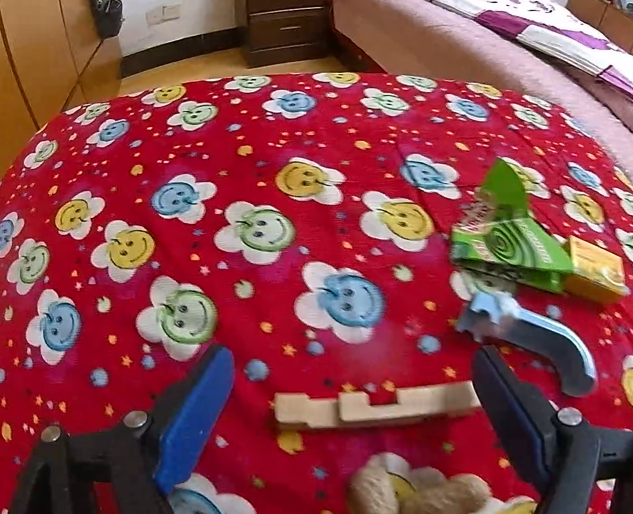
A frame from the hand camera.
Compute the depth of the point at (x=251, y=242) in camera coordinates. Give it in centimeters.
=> 16.1 cm
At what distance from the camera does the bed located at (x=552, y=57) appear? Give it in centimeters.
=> 67.1 cm
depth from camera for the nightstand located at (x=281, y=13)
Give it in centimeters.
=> 124.4 cm
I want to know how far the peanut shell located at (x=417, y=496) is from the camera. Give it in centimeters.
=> 9.2 cm
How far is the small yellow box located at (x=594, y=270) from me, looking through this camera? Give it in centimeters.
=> 13.5 cm
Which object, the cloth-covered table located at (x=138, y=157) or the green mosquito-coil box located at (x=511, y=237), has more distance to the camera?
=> The cloth-covered table
